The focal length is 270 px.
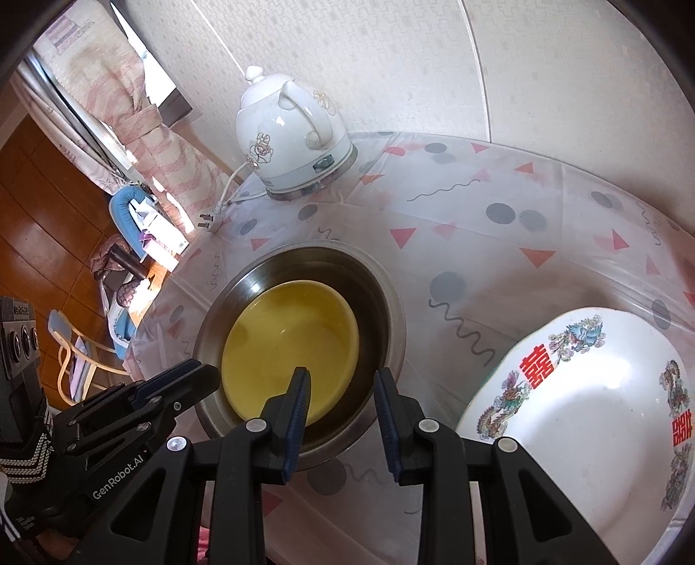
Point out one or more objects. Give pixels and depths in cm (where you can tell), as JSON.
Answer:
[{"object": "steel bowl", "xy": [387, 313], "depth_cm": 15.9}, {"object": "yellow bowl", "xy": [291, 348], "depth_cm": 20.8}, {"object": "white decorated plate", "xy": [600, 417]}]

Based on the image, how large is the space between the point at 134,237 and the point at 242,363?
1.479 metres

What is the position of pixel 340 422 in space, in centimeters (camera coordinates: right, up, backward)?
(-0.1, -7.0, -14.7)

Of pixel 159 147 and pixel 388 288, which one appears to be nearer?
pixel 388 288

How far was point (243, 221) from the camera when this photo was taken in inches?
14.90

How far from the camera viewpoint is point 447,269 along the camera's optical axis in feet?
0.699

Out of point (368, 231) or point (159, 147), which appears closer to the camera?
point (368, 231)

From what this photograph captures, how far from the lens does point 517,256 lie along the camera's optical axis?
19.2 centimetres

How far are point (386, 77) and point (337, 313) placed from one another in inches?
13.22

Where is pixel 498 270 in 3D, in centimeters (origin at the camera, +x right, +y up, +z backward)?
(12.9, 2.8, -19.4)

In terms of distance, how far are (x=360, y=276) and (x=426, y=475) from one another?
5.50 inches

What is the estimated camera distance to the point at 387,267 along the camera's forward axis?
23.7 centimetres

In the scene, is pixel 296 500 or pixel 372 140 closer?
pixel 296 500

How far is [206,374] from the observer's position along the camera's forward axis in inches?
5.78

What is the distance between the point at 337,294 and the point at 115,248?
112.4 cm

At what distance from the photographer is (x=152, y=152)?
1.217 feet

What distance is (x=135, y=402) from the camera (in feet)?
0.410

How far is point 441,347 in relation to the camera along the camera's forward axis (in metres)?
0.184
